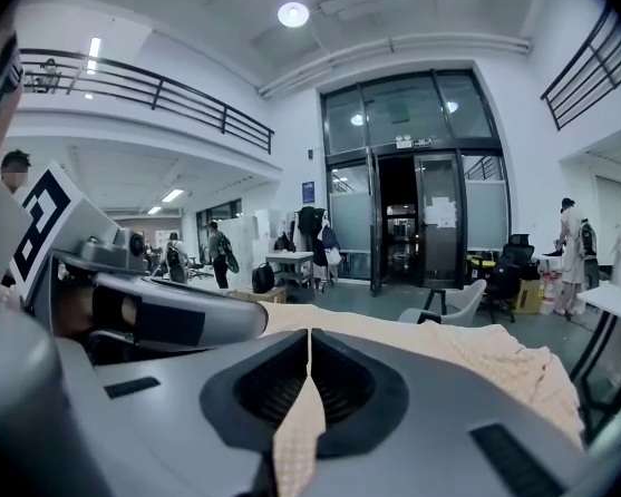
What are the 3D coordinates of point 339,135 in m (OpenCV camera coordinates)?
(0.615, -2.420, 3.172)

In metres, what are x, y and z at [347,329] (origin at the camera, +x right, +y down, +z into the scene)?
(0.133, 0.294, 0.570)

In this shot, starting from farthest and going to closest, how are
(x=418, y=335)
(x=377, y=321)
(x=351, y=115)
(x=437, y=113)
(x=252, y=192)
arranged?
(x=252, y=192) > (x=351, y=115) > (x=437, y=113) > (x=377, y=321) > (x=418, y=335)

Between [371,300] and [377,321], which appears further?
[371,300]

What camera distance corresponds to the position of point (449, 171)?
7.390 feet

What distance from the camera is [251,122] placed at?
9.742 ft

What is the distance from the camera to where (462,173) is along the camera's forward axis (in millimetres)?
2124

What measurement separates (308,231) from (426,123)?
3.052 metres

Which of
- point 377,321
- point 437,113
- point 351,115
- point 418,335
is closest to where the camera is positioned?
point 418,335

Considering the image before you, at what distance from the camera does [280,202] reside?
359.7 centimetres

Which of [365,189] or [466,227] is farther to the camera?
[365,189]

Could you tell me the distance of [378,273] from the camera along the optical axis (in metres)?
2.564

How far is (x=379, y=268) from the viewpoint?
2.572 meters

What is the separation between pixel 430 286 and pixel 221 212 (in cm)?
571.1

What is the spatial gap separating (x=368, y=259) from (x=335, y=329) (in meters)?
2.824

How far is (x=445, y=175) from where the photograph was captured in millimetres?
2303

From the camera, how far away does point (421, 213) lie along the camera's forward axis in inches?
101.34

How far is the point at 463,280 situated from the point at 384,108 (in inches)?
140.78

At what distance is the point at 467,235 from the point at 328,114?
375.6cm

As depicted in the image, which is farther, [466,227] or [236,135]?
[236,135]

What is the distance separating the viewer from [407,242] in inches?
110.04

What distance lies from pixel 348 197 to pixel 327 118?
6.387 feet

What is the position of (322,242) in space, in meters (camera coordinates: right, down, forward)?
(0.208, -0.103, 2.845)
